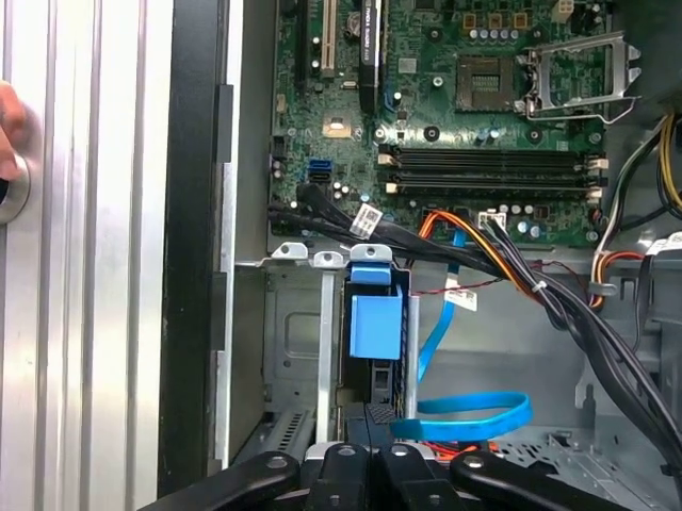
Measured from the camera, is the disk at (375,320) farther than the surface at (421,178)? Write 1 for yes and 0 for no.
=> 0
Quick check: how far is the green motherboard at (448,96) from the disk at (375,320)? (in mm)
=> Roughly 212 mm in a straight line.
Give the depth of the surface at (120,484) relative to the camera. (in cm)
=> Maybe 35.1 cm.
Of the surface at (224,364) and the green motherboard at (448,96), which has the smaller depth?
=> It's the surface at (224,364).
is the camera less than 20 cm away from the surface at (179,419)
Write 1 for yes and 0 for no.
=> 1
